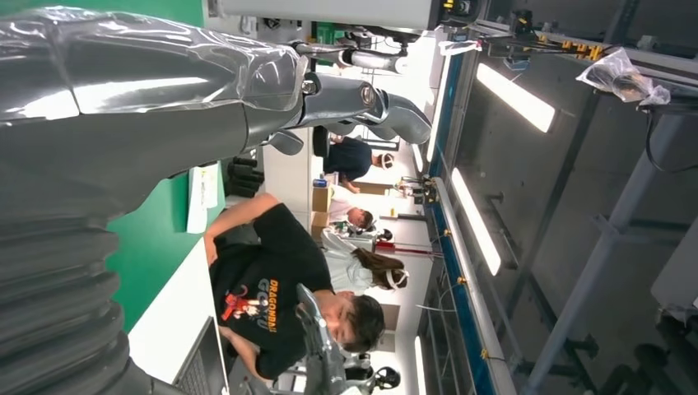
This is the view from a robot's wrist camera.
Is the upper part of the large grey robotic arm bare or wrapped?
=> Wrapped in clear plastic
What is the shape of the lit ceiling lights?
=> The lit ceiling lights are long, narrow rectangles.
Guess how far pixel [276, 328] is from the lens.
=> ~1.37 m
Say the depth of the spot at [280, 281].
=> ~1.39 m
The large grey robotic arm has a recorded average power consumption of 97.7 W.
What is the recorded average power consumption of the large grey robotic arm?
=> The recorded average power consumption of the large grey robotic arm is 97.7 W.
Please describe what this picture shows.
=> The picture shows a sideways view of an indoor workspace with a large grey robotic arm in the foreground and several people beyond it, one of whom wears a black T-shirt with a printed design.
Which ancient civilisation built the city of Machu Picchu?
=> The Inca civilisation
